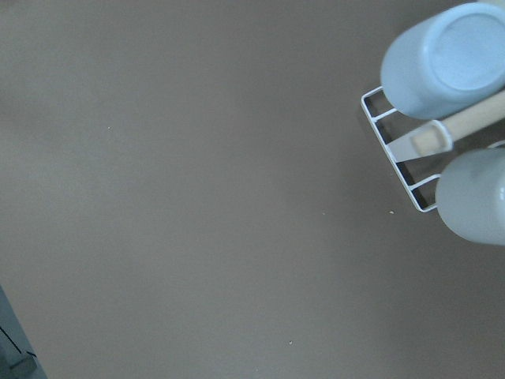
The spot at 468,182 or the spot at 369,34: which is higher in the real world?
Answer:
the spot at 468,182
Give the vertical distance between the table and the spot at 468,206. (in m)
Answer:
approximately 0.125 metres
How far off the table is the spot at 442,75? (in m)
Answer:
approximately 0.155 metres
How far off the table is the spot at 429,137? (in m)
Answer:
approximately 0.171 metres
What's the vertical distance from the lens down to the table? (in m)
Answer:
approximately 0.397 metres
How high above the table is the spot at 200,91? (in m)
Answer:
approximately 0.000 metres
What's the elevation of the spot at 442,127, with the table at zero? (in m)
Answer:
approximately 0.176 metres
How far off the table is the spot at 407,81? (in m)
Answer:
approximately 0.131 metres
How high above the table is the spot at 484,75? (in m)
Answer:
approximately 0.156 metres
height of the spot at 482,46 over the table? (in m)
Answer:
approximately 0.159 metres
